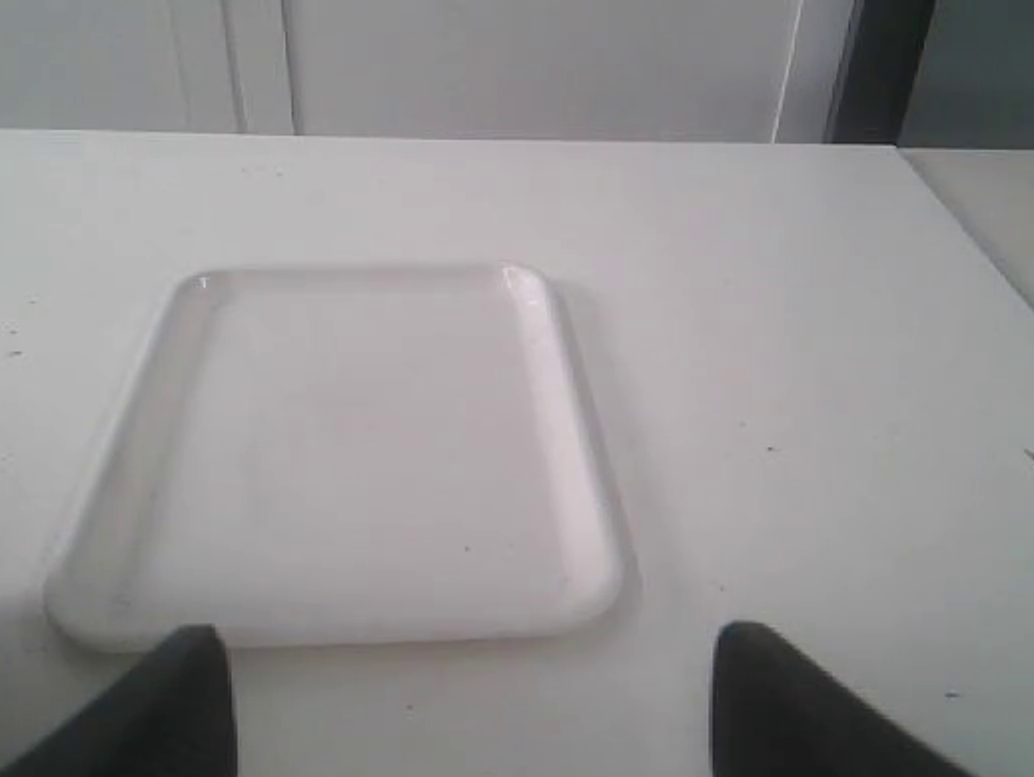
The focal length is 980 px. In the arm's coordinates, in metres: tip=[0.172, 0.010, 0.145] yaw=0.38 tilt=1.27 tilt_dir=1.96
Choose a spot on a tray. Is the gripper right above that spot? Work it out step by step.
Tray: pixel (350, 456)
Spot straight below the gripper: below the image
Gap right in the image ≈ -0.045 m
Gap up in the image ≈ 0.235 m
Image right, in the arm's axes = (cos(yaw), sin(yaw)) = (cos(0.38), sin(0.38)) = (0.929, 0.371)
Image up, in the arm's axes = (-sin(yaw), cos(yaw)) = (-0.371, 0.929)
Move = gap right × image right + gap up × image up = -0.045 × (0.929, 0.371) + 0.235 × (-0.371, 0.929) = (-0.129, 0.202) m
New position = tip + move = (0.172, 0.010) + (-0.129, 0.202) = (0.043, 0.212) m
Distance to move = √((-0.129)² + 0.202²) = 0.240 m
Lined up (within 0.02 m)? 0.240 ≥ 0.02, so no
